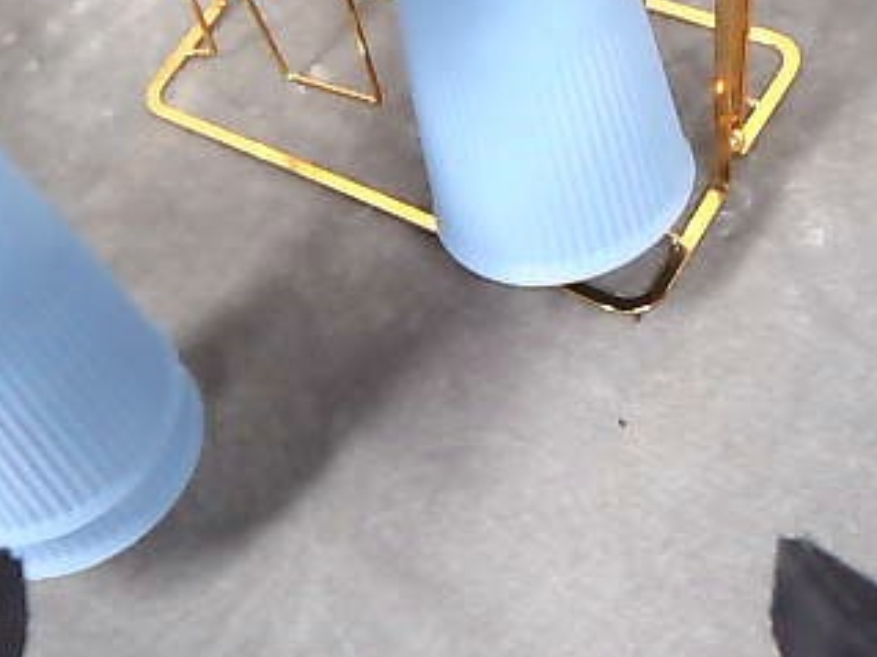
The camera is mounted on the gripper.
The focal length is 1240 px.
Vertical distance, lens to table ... 35.3cm
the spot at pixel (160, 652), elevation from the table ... 0.0cm
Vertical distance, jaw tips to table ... 23.5cm
